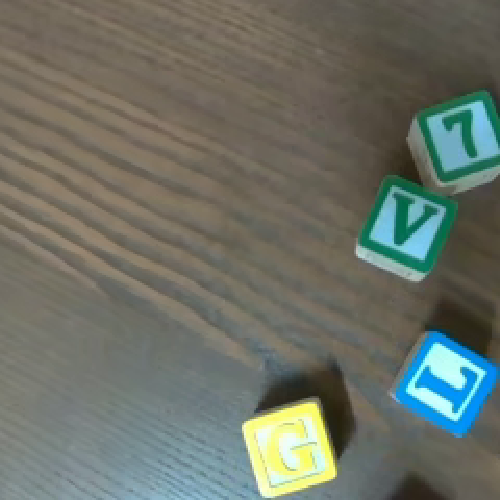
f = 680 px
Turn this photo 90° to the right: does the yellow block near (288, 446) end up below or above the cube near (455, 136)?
above
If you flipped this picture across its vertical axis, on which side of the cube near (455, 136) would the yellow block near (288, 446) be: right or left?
right
